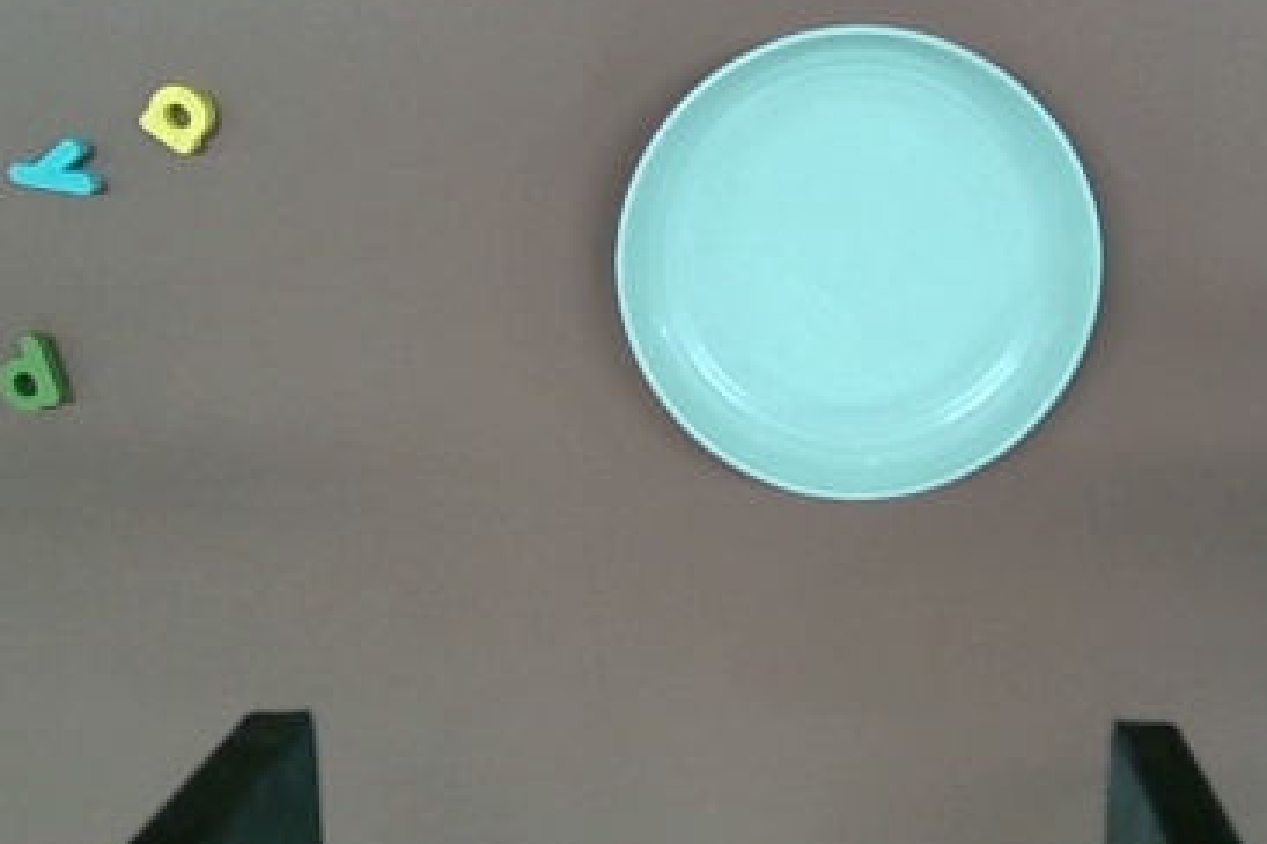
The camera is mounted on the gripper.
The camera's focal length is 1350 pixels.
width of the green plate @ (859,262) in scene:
19.9 centimeters.
